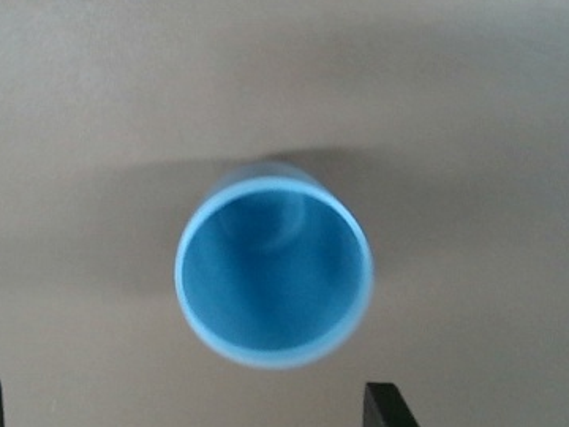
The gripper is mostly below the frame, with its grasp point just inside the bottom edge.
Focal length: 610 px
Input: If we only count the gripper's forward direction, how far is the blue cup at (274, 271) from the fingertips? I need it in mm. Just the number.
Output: 160
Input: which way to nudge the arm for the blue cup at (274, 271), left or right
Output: right
